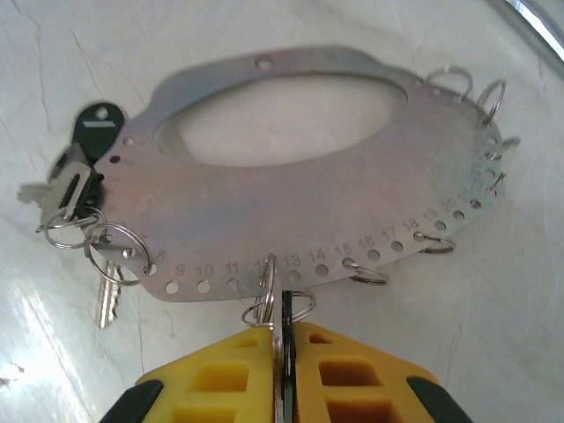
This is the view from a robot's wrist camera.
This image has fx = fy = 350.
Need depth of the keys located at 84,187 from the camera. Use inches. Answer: 4.7 in
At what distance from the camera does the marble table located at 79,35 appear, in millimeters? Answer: 170 mm
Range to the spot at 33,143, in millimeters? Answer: 153 mm
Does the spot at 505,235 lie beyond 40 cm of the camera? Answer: no
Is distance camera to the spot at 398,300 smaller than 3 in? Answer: no
